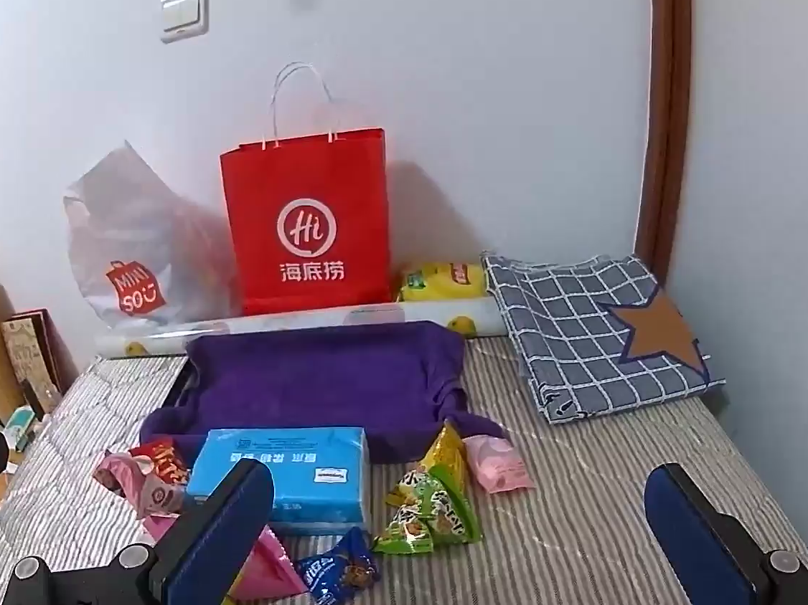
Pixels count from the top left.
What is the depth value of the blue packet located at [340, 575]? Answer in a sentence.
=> The blue packet located at [340, 575] is at a depth of 291 millimetres.
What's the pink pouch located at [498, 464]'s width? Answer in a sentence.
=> Measured across, the pink pouch located at [498, 464] comes to 48 millimetres.
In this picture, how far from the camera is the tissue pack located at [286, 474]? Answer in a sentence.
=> From where the picture was taken, the tissue pack located at [286, 474] is about 323 millimetres away.
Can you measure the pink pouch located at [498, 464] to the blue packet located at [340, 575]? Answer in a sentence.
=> Measured point to point, the pink pouch located at [498, 464] and the blue packet located at [340, 575] are 171 millimetres apart.
